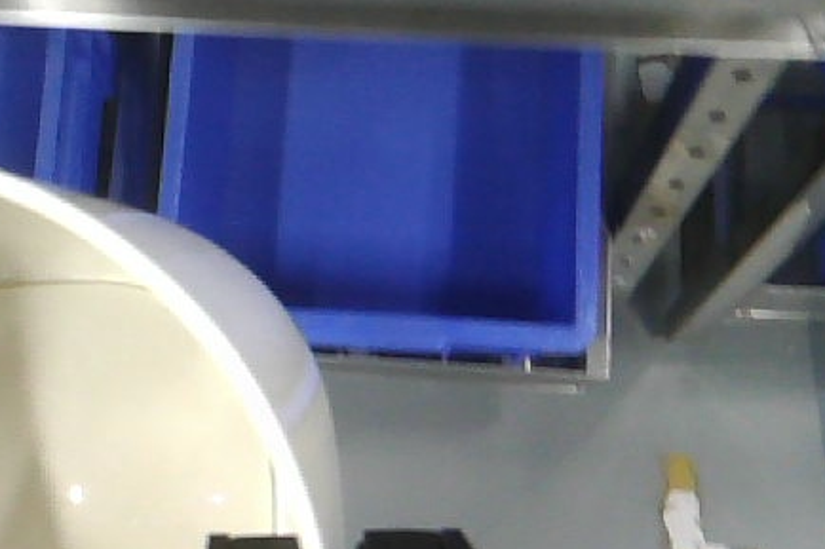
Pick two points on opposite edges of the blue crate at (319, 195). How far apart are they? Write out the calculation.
Actual size ≈ 39.1 cm
Opposite edges: (162, 191), (599, 203)
Size in the image = √((599 - 162)² + (203 - 191)²) = 437 px
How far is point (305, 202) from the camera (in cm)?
95.5
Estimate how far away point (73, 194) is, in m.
0.121
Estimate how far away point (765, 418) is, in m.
1.039
